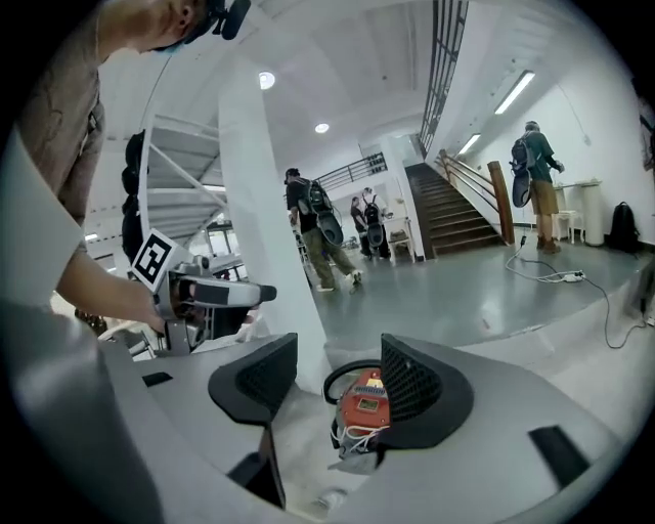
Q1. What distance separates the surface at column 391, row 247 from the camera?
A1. 248 centimeters

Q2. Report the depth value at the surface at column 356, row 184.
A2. 564 centimeters

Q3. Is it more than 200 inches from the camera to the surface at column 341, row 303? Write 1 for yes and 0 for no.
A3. 0

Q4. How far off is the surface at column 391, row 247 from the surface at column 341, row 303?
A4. 144 centimeters

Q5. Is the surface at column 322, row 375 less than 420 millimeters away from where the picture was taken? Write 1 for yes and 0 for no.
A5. 0

